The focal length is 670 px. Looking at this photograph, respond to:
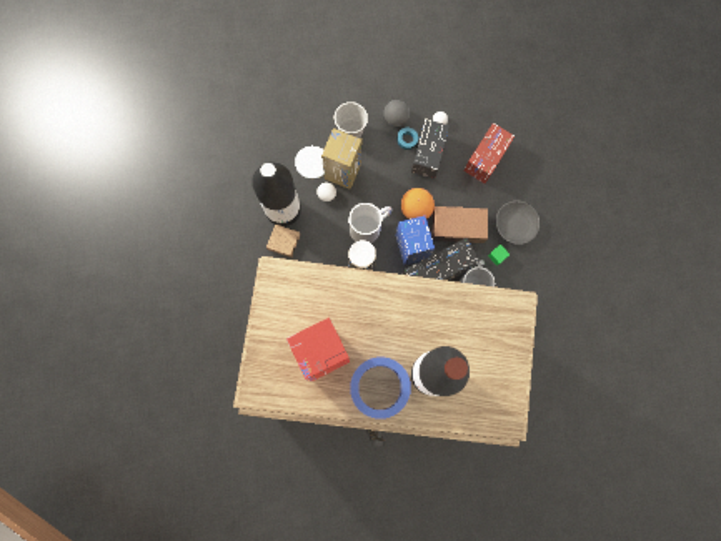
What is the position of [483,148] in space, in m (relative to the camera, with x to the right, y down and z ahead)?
(0.313, -0.309, 1.662)

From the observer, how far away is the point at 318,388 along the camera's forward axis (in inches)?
47.38

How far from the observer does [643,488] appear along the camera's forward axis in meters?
1.592

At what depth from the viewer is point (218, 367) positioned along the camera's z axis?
64.44 inches

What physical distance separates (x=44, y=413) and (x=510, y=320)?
1.098 metres

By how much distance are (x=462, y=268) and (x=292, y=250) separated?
0.420 metres

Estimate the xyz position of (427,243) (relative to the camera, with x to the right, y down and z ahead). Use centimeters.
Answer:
(15.7, -6.3, 155.7)

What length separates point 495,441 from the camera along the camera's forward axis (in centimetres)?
119.7

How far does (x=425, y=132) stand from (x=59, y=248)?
3.076 feet

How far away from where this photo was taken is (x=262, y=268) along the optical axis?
48.85 inches

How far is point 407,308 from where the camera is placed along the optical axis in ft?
4.035

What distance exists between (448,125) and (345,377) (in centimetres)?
77.1

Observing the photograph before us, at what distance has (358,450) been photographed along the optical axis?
1605 mm

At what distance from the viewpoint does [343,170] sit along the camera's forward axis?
62.58 inches

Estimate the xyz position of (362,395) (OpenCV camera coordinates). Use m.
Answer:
(0.005, 0.221, 1.202)

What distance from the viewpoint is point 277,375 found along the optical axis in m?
1.207

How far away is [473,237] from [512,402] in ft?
1.803
